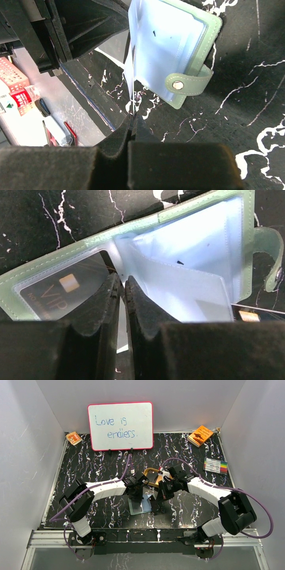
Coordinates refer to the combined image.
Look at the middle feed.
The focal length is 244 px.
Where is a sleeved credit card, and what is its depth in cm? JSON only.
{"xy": [60, 289], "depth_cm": 14.5}
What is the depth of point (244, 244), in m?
0.16
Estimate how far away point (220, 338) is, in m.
0.03
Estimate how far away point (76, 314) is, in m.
0.09
